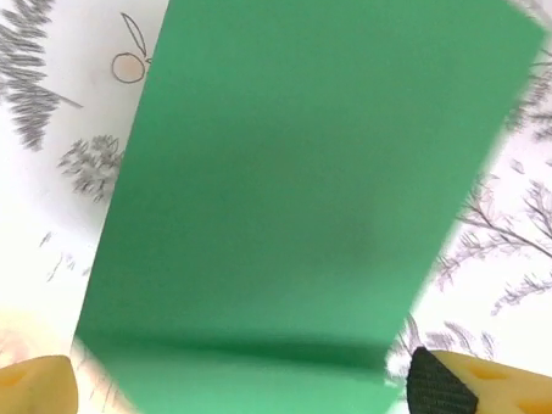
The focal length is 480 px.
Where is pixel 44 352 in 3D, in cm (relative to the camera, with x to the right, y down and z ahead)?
(-6.8, 4.3, 13.6)

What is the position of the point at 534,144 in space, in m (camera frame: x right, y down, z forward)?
(0.089, -0.022, 0.170)

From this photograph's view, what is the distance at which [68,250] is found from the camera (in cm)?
13.1

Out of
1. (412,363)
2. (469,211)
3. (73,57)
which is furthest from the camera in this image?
(469,211)

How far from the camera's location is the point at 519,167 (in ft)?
0.56

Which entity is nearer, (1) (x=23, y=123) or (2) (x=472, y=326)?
(1) (x=23, y=123)

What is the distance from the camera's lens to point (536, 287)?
0.615 feet

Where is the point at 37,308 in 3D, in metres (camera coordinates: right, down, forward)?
(-0.069, 0.029, 0.132)

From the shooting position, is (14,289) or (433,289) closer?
(14,289)

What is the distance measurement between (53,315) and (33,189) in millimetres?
38

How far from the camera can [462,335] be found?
0.598ft

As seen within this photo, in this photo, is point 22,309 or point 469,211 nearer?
point 22,309

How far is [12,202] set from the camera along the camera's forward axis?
0.403ft

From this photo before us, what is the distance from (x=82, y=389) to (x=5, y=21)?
0.11m

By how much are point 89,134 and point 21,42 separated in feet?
0.09

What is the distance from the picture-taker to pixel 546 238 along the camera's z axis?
0.18 m

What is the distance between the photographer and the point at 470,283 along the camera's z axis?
0.18 metres

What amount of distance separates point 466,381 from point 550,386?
12 millimetres

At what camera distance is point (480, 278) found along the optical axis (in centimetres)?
17.8

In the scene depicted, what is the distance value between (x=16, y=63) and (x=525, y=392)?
12.8 centimetres

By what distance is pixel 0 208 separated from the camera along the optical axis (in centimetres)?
12.2

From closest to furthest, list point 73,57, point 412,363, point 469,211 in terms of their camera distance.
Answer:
point 412,363
point 73,57
point 469,211

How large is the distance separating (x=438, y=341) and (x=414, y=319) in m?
0.01
